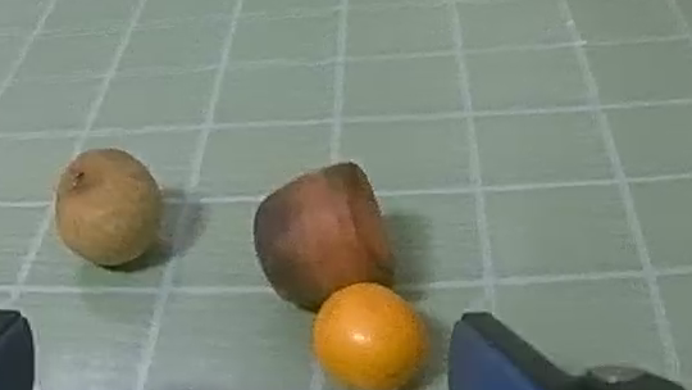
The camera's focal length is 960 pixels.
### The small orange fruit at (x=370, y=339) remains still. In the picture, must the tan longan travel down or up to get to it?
down

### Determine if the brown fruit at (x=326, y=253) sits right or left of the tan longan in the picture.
right

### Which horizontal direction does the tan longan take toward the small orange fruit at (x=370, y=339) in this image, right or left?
right

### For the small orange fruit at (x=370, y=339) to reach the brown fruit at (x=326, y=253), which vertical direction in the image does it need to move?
up

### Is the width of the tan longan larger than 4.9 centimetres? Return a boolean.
false

